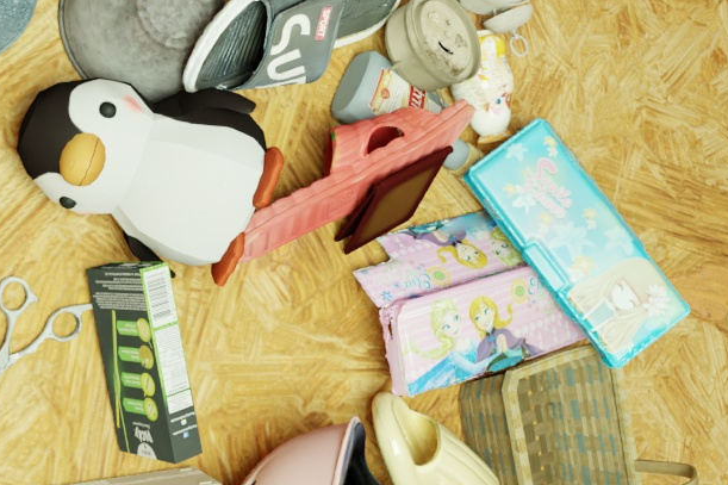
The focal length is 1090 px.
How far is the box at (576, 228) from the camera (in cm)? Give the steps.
Edges: (501, 145), (653, 343)
True size ~ 23.6 cm
Size in pixels = sqrt((653 - 501)**2 + (343 - 145)**2) = 250 px
Distance from the camera = focal length * true size / size in pixels = 1090 * 23.6 / 250 = 102.9 cm
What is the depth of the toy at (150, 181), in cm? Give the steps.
Edges: (21, 123), (271, 200)
True size ~ 20.4 cm
Size in pixels = sqrt((271 - 21)**2 + (200 - 123)**2) = 262 px
Distance from the camera = focal length * true size / size in pixels = 1090 * 20.4 / 262 = 84.9 cm
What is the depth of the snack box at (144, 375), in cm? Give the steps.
Edges: (127, 263), (163, 462)
True size ~ 15.5 cm
Size in pixels = sqrt((163 - 127)**2 + (462 - 263)**2) = 202 px
Distance from the camera = focal length * true size / size in pixels = 1090 * 15.5 / 202 = 83.6 cm
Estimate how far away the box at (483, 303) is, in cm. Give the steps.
Edges: (391, 391), (581, 329)
True size ~ 18.6 cm
Size in pixels = sqrt((581 - 391)**2 + (391 - 329)**2) = 200 px
Distance from the camera = focal length * true size / size in pixels = 1090 * 18.6 / 200 = 101.4 cm
